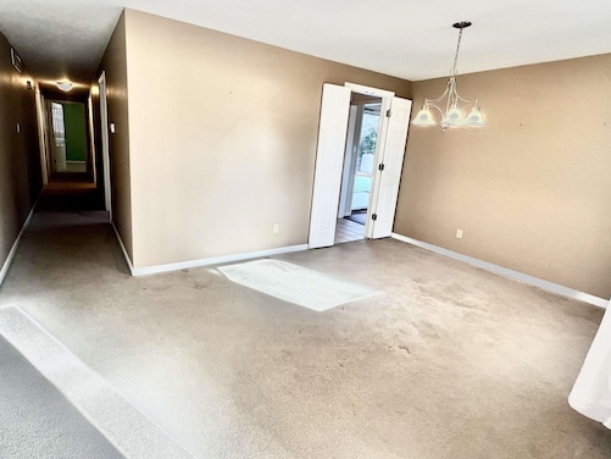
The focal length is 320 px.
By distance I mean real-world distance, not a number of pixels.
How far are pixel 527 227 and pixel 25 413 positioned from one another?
4.65 metres

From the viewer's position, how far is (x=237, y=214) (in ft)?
11.8

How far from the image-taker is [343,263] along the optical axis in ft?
13.3

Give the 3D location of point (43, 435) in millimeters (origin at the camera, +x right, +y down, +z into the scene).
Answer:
(-1197, 929, 1407)

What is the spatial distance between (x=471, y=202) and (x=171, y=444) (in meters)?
4.20

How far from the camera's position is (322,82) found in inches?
152

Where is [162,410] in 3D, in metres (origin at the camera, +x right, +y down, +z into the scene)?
(-0.74, 0.92, 1.64)

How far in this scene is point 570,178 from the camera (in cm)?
359

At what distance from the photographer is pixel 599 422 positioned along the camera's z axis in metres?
2.03

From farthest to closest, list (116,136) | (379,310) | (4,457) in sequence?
(116,136), (379,310), (4,457)

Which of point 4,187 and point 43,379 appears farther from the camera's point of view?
point 4,187

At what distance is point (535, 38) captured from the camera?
2901 mm

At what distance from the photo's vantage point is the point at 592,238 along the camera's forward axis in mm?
3540

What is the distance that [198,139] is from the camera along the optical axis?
308 cm

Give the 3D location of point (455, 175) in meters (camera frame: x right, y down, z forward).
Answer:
(1.97, -0.75, 4.50)

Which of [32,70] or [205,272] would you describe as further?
[32,70]

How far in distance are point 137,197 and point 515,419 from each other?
317 centimetres

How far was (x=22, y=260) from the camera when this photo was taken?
3.09 m

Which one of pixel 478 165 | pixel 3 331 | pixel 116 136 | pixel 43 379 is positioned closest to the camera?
pixel 43 379

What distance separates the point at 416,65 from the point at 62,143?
36.4 feet

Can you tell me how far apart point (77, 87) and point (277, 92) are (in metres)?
6.68

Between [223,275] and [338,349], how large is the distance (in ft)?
4.90

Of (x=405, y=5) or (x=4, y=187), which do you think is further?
(x=4, y=187)
